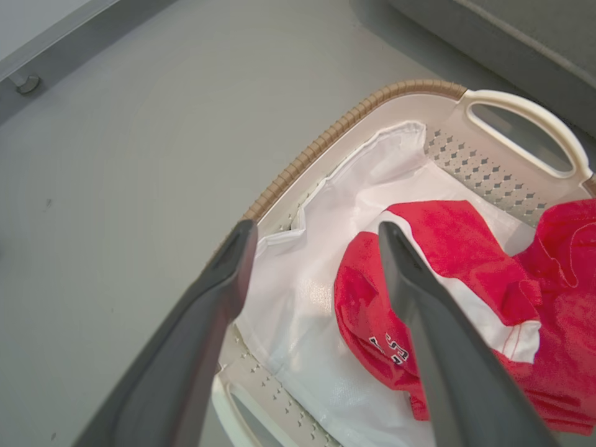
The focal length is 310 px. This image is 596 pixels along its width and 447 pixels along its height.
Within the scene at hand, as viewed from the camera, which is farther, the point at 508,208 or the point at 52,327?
the point at 52,327

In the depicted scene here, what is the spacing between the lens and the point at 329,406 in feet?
0.793

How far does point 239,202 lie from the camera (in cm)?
35.8

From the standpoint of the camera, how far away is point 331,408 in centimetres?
24.1

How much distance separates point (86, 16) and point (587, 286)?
1.943 feet

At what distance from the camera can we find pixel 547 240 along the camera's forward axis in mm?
211

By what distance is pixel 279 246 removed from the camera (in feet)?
0.811

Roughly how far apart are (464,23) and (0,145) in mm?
588

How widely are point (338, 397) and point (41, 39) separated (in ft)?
1.717

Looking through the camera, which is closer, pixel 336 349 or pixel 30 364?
pixel 336 349

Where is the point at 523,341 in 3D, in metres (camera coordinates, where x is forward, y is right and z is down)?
(0.188, 0.144, 0.076)

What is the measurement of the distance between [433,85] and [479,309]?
175 millimetres

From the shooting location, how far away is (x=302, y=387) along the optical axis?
244mm

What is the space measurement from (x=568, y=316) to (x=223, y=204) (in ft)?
1.054

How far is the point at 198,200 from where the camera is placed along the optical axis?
1.179 feet

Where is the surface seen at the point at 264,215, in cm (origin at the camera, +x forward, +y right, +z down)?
(21.3, -2.3, -0.6)

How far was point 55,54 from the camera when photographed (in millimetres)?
429

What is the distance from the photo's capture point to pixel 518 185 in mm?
243

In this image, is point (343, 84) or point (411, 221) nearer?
point (411, 221)

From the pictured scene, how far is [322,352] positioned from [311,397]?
3.5 centimetres

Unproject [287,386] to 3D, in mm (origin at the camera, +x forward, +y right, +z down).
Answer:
(241, -8, 128)

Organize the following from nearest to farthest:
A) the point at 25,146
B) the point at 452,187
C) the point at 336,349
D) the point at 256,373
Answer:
1. the point at 256,373
2. the point at 336,349
3. the point at 452,187
4. the point at 25,146

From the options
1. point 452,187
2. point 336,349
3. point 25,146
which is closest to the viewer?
point 336,349
